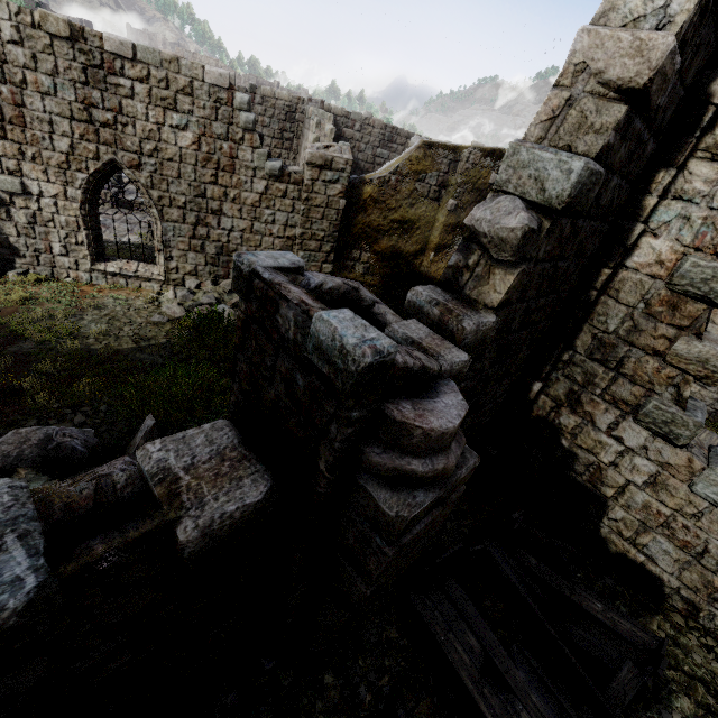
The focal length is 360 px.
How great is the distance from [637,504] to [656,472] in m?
0.65

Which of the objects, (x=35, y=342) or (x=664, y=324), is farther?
(x=35, y=342)

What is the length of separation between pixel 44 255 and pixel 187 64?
22.7ft

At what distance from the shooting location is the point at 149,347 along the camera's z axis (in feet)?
29.7

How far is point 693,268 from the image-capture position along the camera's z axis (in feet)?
15.4

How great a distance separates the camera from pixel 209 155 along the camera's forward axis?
10156 millimetres

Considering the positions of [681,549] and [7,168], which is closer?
[681,549]

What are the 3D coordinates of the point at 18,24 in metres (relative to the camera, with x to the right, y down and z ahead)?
(-7.68, -7.55, 8.09)

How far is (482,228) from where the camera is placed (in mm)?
3277

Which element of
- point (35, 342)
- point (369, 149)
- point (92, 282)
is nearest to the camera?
point (35, 342)

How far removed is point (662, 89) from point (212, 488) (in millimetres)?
4900

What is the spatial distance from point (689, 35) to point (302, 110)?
59.0ft

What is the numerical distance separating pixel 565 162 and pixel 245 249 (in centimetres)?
1051

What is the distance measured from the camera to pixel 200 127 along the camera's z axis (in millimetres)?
9766

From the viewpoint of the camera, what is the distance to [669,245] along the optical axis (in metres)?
4.85

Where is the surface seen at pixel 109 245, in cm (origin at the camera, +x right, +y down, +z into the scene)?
(-1016, -463, 1461)

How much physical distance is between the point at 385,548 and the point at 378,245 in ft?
37.6

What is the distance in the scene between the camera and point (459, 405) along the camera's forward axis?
243 cm

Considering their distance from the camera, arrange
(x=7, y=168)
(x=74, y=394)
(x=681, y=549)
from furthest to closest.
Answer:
(x=7, y=168) > (x=74, y=394) > (x=681, y=549)

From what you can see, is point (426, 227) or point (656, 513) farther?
point (426, 227)

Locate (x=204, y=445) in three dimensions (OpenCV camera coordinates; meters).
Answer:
(-1.05, 0.59, 2.45)

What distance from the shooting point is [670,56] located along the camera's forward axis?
2.91 metres

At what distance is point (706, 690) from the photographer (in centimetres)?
476
